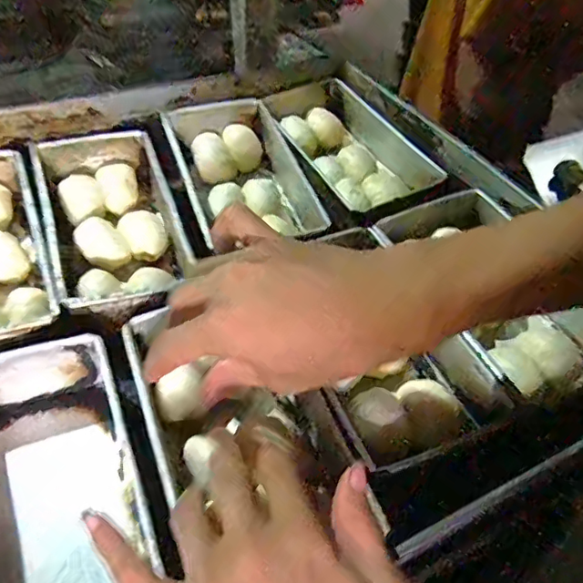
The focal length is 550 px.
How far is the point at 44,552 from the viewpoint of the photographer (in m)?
0.298

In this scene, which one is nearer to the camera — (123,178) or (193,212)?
(193,212)

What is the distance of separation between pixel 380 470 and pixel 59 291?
0.796ft

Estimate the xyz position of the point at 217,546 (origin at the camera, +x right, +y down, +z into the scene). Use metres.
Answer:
(-0.031, 0.107, 0.220)

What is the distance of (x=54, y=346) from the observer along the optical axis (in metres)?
0.349

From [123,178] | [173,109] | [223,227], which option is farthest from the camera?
[173,109]

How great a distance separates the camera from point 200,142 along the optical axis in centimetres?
55.1

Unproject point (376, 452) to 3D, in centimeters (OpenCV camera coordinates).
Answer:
(5.2, 9.9, 33.1)

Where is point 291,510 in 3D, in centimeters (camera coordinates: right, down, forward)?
(0.0, 9.4, 22.7)

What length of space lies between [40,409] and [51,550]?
0.323 ft

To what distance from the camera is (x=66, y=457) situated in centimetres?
34.6

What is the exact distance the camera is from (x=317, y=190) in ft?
1.599

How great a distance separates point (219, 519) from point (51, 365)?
0.600 ft

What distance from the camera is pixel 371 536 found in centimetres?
22.9

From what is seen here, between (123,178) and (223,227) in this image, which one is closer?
(223,227)

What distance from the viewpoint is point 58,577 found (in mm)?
288

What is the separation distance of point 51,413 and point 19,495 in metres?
0.058

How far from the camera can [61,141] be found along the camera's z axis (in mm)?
500

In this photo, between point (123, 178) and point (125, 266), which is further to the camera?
point (123, 178)

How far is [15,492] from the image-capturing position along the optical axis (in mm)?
324

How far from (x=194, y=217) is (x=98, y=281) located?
92 mm

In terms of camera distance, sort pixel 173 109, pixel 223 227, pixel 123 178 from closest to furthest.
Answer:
pixel 223 227, pixel 123 178, pixel 173 109

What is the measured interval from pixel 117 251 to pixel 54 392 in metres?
0.130
